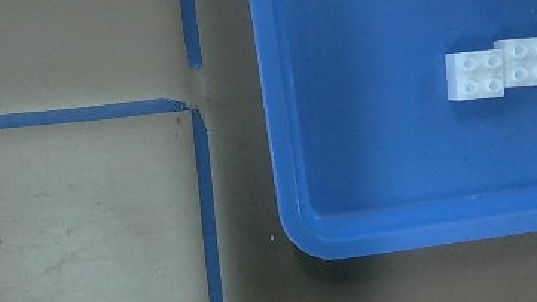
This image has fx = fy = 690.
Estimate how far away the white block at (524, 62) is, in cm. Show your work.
Actual size: about 3.1 cm
Endpoints: (523, 39), (525, 85)
Size in the image = sqrt((525 - 523)^2 + (85 - 39)^2) = 46 px
Depth = focal length * actual size / size in the image = 690 * 3.1 / 46 = 46.5 cm
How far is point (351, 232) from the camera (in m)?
0.475
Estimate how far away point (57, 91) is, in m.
0.486
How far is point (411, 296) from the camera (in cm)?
50.3
